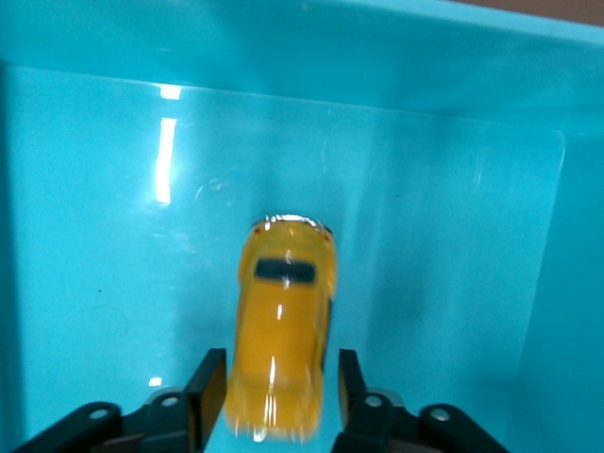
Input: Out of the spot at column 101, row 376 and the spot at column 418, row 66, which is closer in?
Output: That's the spot at column 418, row 66.
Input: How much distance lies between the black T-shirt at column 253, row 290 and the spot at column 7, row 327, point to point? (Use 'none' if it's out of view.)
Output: none
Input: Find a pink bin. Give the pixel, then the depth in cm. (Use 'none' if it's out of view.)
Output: none
